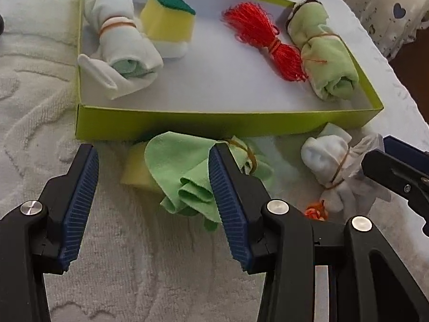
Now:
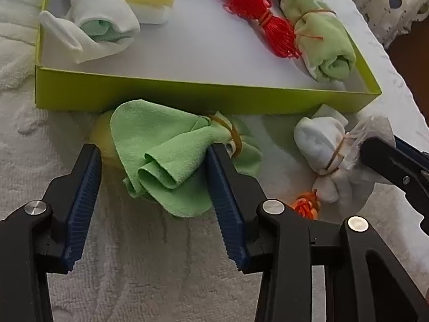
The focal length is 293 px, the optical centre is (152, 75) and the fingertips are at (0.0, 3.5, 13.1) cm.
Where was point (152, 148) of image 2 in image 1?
[186, 173]
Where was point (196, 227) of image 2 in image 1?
[219, 238]
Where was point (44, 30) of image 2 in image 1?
[83, 72]
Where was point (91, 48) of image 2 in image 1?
[123, 85]
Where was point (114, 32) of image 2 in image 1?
[142, 69]
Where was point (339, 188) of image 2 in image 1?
[343, 198]
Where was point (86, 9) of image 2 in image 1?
[116, 49]
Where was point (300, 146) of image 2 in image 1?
[307, 163]
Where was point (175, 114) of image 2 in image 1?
[199, 142]
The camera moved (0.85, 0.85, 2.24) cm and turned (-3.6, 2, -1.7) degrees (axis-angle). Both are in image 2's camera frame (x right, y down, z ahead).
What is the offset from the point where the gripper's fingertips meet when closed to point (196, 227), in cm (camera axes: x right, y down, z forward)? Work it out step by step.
In image 1: (219, 238)
Lens distortion: too large to triangulate
Depth by eye ≈ 13.3 cm
Right of the camera ≈ 2.3 cm
Down from the camera ≈ 7.7 cm
Offset = (right, down, depth) - fingertips = (2.3, 7.7, 13.3) - (0.0, 3.5, 13.1) = (2.3, 4.2, 0.2) cm
Would the fingertips close on that exact spot? no
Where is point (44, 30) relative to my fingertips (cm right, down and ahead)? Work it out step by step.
In image 1: (83, 72)
Lens distortion: too large to triangulate
Depth by eye ≈ 13.9 cm
Right of the camera ≈ -5.4 cm
Down from the camera ≈ -2.2 cm
Offset = (right, down, depth) - fingertips = (-5.4, -2.2, 13.9) - (0.0, 3.5, 13.1) = (-5.4, -5.7, 0.8) cm
Would the fingertips close on that exact spot? no
